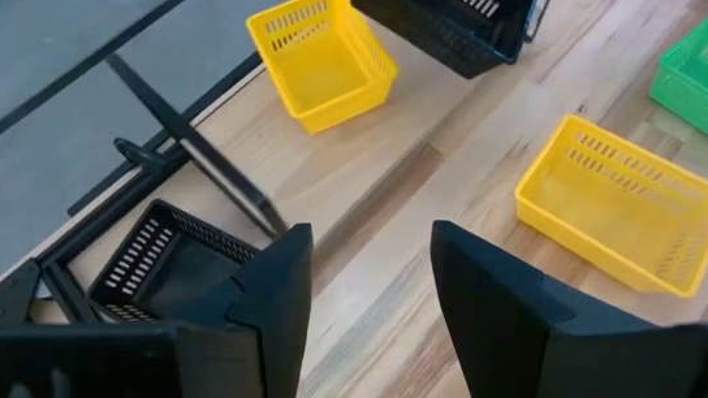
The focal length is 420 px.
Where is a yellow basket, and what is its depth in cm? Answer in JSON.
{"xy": [627, 208], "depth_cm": 42.2}
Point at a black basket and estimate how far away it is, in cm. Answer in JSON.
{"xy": [178, 255], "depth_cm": 45.3}
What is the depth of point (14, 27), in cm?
204.7
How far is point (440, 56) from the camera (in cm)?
39.3
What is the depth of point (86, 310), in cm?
41.5
